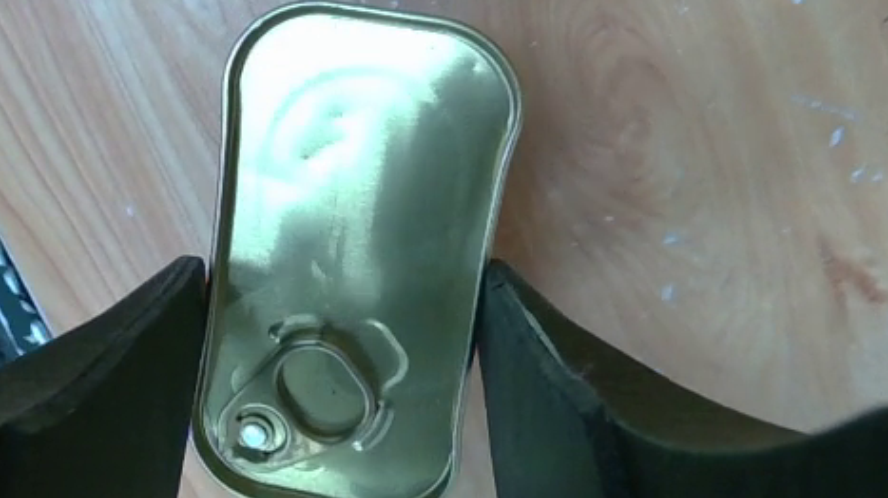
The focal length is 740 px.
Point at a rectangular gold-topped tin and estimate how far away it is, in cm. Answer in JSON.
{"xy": [373, 120], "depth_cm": 13.1}
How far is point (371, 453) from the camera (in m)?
0.14
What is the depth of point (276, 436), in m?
0.14
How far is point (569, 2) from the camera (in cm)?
17.6
